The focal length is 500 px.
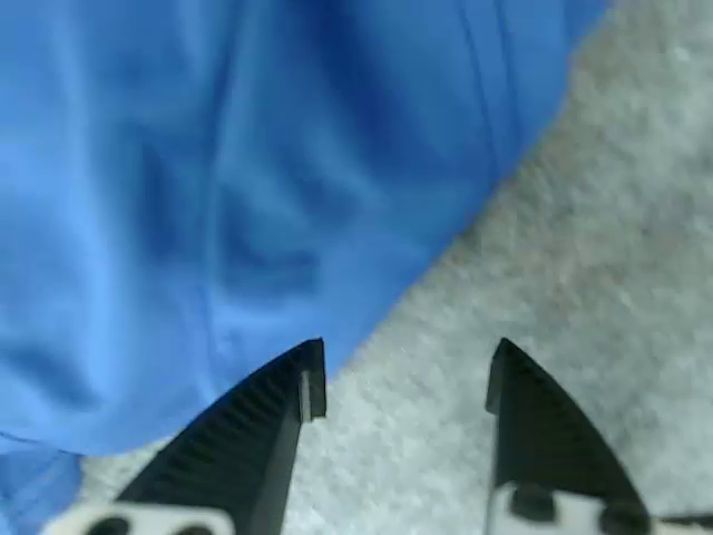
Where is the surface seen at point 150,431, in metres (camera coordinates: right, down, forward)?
(-0.068, 0.054, 0.168)

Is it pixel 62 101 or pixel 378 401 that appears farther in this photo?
pixel 378 401

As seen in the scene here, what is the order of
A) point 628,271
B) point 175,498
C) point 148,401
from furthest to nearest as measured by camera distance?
point 148,401 > point 628,271 > point 175,498

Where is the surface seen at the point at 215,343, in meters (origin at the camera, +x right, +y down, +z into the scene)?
(-0.043, 0.023, 0.155)

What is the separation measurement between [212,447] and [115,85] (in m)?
0.093

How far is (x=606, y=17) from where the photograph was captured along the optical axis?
4.72 inches

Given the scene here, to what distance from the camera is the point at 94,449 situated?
0.170m

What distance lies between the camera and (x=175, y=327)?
0.153 meters

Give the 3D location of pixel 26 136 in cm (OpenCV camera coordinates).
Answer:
(-8.6, -3.5, 13.3)

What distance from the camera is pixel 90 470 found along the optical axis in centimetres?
17.5

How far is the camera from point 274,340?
0.154 meters

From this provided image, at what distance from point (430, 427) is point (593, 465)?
8.3 centimetres

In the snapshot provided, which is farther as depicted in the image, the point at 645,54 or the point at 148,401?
the point at 148,401

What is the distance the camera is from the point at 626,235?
0.140 m

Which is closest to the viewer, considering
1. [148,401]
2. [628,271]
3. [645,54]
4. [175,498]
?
[175,498]

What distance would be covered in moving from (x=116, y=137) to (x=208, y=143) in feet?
0.079

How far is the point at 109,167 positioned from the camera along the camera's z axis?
13.5 centimetres

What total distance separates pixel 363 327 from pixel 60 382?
0.322 feet

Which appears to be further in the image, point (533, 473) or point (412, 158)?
point (412, 158)

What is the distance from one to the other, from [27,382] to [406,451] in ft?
0.407

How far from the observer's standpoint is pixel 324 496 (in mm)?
176

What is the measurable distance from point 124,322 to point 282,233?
57mm

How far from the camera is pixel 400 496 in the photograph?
175 mm
